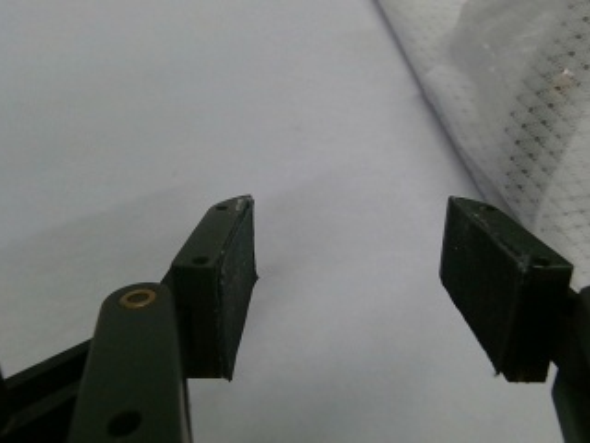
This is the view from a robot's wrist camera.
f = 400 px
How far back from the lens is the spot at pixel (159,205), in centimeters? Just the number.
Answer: 14.2
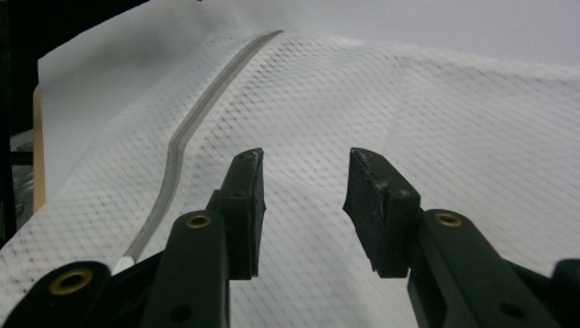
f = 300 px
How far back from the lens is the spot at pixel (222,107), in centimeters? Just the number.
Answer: 24.2
